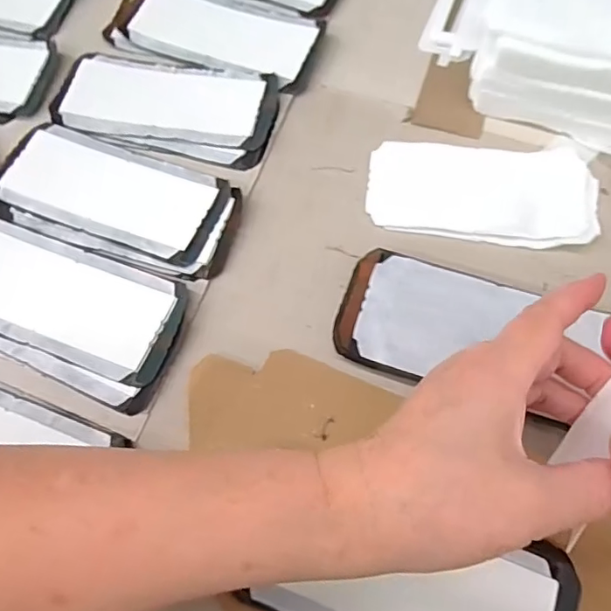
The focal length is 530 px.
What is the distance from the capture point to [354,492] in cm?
18.3

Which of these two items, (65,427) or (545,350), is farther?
(65,427)

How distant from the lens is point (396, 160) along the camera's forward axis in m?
0.37

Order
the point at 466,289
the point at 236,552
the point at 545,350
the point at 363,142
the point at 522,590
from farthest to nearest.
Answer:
the point at 363,142 > the point at 466,289 > the point at 522,590 > the point at 545,350 > the point at 236,552

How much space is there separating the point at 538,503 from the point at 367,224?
22.2 cm

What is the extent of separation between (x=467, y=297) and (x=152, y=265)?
0.21 m

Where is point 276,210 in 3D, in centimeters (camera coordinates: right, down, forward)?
(-2.0, -6.7, 36.8)

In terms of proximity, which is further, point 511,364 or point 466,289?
point 466,289

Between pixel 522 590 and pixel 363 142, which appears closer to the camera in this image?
pixel 522 590

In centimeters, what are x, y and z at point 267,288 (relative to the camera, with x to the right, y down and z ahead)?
(-2.5, -1.1, 34.8)

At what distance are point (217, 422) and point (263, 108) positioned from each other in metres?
0.23

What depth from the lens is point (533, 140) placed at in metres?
0.37

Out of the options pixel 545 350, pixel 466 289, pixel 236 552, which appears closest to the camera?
pixel 236 552

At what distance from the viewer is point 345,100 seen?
39.7cm

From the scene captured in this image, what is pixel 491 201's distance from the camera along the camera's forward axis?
35.2cm

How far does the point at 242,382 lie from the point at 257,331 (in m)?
0.03

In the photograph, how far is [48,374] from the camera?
0.34 m

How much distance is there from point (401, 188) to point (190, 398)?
19.7cm

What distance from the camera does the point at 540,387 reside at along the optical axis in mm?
238

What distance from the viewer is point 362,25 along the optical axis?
16.59 inches

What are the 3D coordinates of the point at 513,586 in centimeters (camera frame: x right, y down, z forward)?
(10.5, 14.1, 26.5)

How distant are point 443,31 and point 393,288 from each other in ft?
0.78

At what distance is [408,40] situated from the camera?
41.6cm
